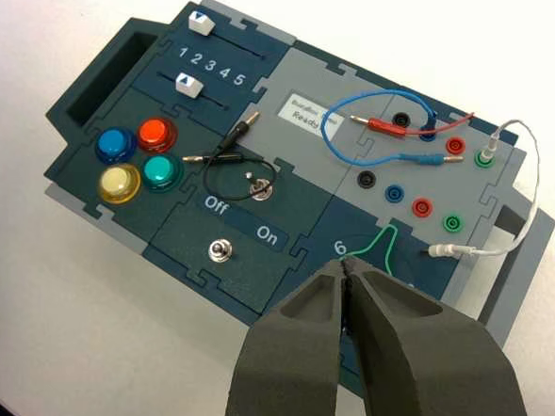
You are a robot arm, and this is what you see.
[request] At what distance from the camera does the spot at pixel [397, 353] appear?
[reply] 0.076 m or so.
[request] At what distance from the camera does the spot at pixel [29, 57] appear?
[reply] 0.493 m or so.
[request] At what distance from the camera does the spot at pixel [188, 321] appear?
[reply] 0.368 m or so.
[request] At what distance from the camera does the spot at pixel [413, 159] appear?
[reply] 0.285 m or so.
[request] At what distance from the camera does the spot at pixel [25, 175] appear?
[reply] 0.444 m or so.
